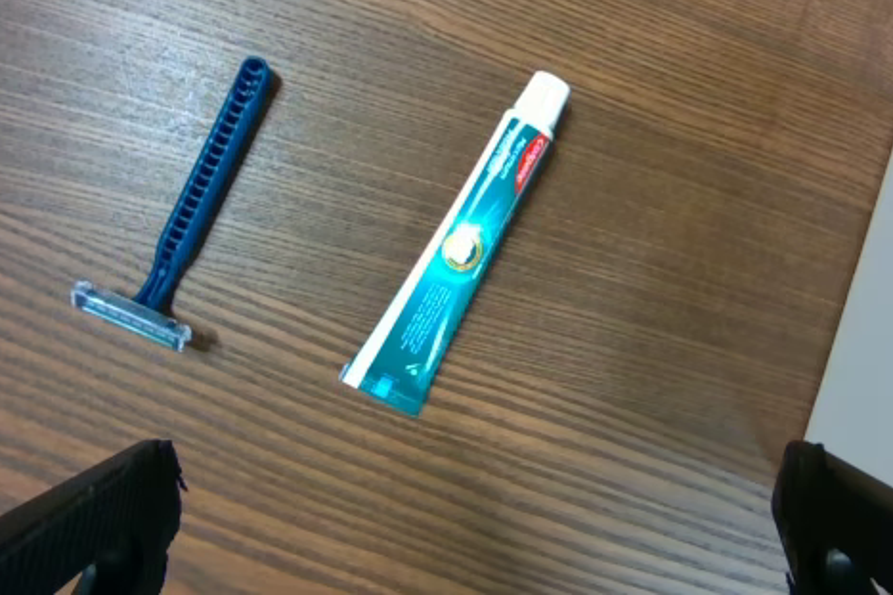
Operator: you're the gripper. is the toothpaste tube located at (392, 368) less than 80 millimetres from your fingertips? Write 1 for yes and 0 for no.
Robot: 0
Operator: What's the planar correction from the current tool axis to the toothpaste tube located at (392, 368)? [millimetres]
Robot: 34 millimetres left / 76 millimetres down.
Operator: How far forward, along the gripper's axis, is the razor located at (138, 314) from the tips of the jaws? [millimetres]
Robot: 119 millimetres.
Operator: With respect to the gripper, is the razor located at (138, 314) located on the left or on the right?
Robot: Left.
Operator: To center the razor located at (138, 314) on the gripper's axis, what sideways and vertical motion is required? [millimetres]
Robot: 123 millimetres left / 46 millimetres down.
